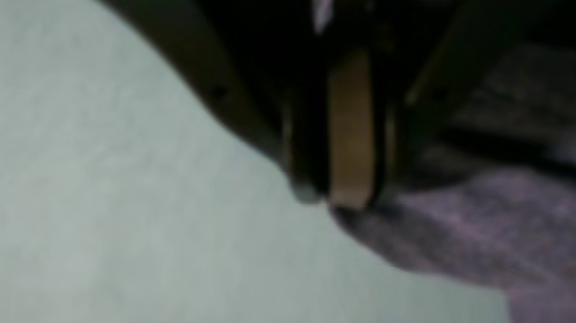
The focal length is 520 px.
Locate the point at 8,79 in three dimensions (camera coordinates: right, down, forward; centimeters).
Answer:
(-10.9, -3.3, 21.6)

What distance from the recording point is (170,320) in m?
0.209

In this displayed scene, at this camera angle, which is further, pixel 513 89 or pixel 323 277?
pixel 323 277

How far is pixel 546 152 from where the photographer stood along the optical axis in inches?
5.06

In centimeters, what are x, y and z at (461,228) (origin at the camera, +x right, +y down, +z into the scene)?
(4.6, 1.8, 13.8)

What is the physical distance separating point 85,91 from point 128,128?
0.075 feet

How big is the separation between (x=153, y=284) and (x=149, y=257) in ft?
0.035

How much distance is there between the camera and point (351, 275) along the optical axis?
171 millimetres

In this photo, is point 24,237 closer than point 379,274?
No

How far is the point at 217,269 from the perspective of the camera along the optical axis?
19.4 cm

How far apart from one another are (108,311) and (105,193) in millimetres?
49

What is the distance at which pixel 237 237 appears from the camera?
18.7 centimetres

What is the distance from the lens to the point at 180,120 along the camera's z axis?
186mm

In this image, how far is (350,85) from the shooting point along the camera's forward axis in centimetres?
9.3

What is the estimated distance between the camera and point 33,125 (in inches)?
8.52

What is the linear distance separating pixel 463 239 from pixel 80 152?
0.147m

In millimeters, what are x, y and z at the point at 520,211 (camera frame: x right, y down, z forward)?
(59, 13, 131)

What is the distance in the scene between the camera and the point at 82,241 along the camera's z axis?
0.719ft

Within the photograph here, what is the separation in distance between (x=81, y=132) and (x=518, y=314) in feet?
0.538

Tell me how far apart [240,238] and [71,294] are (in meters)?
0.086
